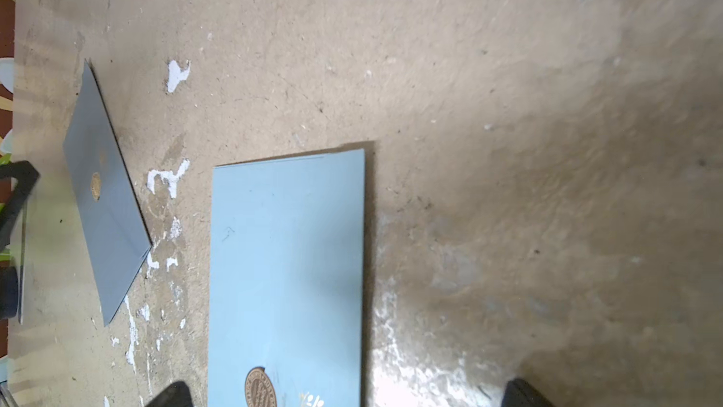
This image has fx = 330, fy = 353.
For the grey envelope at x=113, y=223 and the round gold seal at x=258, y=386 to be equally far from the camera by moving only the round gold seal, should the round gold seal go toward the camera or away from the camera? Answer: away from the camera
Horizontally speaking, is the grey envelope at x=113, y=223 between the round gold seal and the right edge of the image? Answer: no
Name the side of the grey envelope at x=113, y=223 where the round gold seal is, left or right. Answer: right
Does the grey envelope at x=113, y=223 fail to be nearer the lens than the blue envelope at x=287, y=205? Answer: yes
